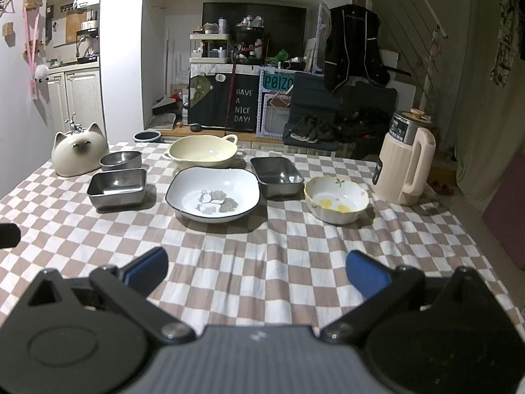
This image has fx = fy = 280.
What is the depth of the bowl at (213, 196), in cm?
56.9
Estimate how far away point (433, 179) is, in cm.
231.8
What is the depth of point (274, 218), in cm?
54.0
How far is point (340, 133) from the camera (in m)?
1.916
